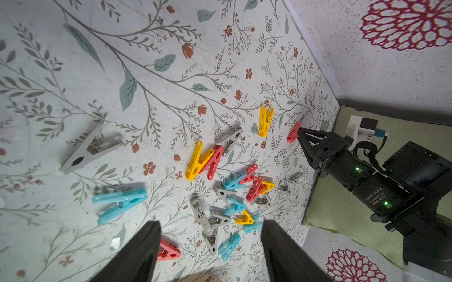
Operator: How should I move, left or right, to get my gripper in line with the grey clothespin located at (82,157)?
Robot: left
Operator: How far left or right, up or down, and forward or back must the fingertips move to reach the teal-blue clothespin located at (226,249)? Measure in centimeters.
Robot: 2.5 cm right, 25.8 cm down, 13.9 cm forward
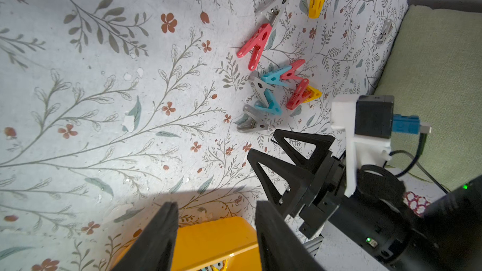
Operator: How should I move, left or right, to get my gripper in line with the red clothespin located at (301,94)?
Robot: right
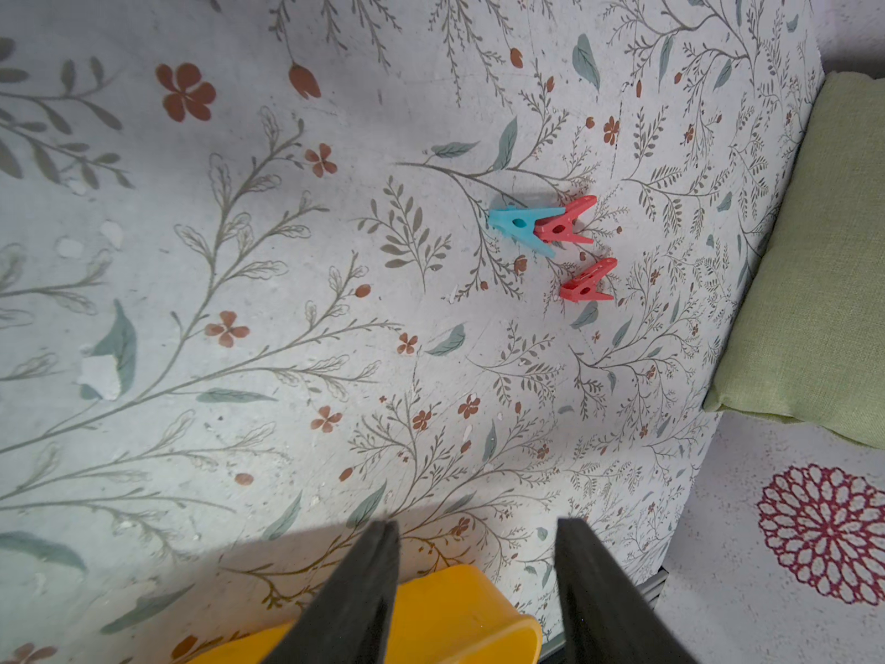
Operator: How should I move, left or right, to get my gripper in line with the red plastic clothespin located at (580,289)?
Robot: right
